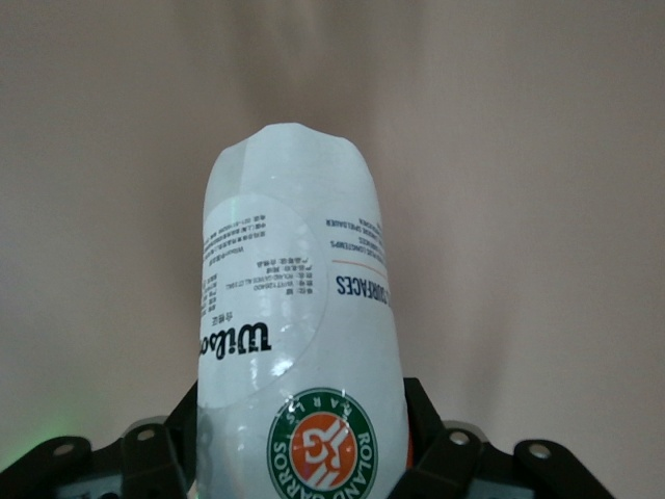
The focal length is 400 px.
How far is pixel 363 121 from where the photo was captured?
27.4cm

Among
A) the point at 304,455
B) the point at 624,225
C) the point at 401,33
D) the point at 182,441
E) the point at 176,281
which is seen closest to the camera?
the point at 304,455

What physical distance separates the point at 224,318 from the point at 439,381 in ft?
1.061

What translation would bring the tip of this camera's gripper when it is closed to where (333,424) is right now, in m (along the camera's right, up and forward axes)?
(0.010, 0.017, -0.058)

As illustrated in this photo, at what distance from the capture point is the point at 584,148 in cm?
26.5

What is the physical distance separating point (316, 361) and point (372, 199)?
2.66 inches

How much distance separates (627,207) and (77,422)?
63.1 cm

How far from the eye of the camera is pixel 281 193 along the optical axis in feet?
0.424

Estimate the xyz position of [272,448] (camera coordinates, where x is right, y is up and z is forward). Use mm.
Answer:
(-16, -50, 103)

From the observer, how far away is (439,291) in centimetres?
33.8

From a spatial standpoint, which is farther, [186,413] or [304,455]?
[186,413]

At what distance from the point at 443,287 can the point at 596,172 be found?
137 mm

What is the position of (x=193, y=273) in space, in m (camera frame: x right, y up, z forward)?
(-0.127, -0.018, 0.359)

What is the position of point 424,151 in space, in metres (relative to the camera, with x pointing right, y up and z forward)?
(0.061, 0.071, 0.279)

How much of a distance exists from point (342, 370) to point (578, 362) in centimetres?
33.6

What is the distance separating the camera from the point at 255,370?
11.0 centimetres

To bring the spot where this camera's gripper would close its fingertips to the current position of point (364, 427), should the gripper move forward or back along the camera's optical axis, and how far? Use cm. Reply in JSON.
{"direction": "back", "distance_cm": 5.6}

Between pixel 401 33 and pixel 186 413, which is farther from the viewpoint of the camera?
pixel 401 33

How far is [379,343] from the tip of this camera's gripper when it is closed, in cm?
5.9

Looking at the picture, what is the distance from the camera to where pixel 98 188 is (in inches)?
12.87

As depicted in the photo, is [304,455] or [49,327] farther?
[49,327]

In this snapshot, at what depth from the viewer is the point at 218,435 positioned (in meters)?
0.109

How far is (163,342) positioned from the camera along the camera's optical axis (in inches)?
16.21

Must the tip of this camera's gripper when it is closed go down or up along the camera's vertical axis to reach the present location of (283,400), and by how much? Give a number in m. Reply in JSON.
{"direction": "up", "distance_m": 0.023}

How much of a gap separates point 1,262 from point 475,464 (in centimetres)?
45.4

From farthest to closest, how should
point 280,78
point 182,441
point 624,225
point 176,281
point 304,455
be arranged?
point 176,281
point 624,225
point 280,78
point 182,441
point 304,455

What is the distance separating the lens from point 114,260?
0.363m
